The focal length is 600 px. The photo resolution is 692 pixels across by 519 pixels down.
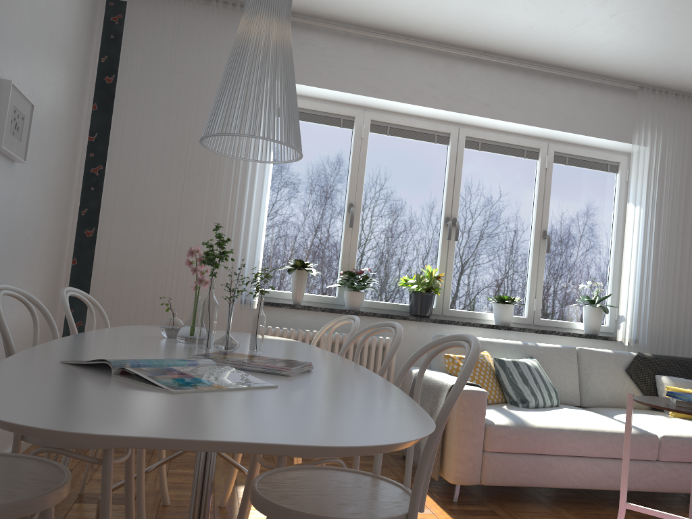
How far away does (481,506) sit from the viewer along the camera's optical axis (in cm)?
311

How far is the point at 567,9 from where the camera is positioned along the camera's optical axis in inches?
145

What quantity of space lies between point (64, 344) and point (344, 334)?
239cm

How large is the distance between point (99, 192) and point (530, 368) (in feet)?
9.67

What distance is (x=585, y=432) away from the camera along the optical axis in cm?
324

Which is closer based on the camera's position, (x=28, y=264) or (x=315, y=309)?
(x=28, y=264)

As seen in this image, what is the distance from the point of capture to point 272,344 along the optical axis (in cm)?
245

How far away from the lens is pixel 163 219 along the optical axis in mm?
3848

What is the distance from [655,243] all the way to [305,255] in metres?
2.69

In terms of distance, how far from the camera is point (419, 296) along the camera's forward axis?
4265 millimetres

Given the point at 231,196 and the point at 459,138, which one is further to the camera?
the point at 459,138

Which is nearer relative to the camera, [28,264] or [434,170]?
[28,264]

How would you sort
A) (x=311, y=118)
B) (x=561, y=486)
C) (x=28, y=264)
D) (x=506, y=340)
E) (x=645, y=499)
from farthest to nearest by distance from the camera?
(x=311, y=118) > (x=506, y=340) > (x=645, y=499) > (x=561, y=486) > (x=28, y=264)

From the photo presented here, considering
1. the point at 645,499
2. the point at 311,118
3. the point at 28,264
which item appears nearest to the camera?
the point at 28,264

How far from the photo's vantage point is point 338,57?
4201 millimetres

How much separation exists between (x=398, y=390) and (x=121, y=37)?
3.45m

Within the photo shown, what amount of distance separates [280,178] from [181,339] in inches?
95.4

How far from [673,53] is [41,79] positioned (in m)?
3.94

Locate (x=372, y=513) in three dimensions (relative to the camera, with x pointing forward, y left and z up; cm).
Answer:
(132, -6, -54)

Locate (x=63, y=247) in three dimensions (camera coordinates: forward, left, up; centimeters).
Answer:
(364, 172, 14)

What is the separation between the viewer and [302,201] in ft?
14.3

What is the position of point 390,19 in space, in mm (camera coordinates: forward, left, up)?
(4039, -303, 1685)

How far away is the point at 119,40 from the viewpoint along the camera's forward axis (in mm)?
3905
